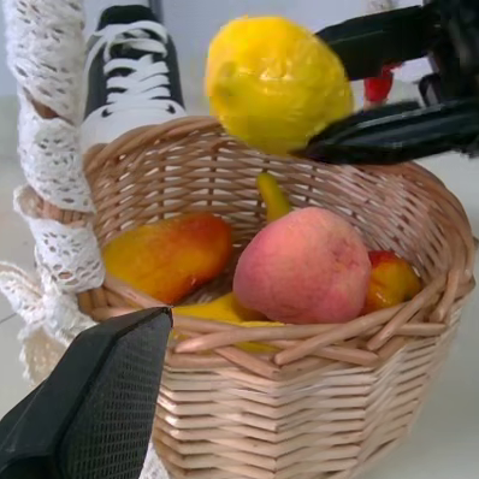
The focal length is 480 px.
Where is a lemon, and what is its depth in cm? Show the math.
Position in the image: (277, 87)
Opposite edges: (218, 118), (323, 43)
Span in pixels = sqrt((323 - 218)**2 + (118 - 43)**2) = 129 px
Real span ~ 4.5 cm
Distance = focal length * real span / span in pixels = 480 * 4.5 / 129 = 16.7 cm
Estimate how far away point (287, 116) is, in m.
0.17
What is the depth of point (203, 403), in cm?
16.3
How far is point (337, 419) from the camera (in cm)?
17.7
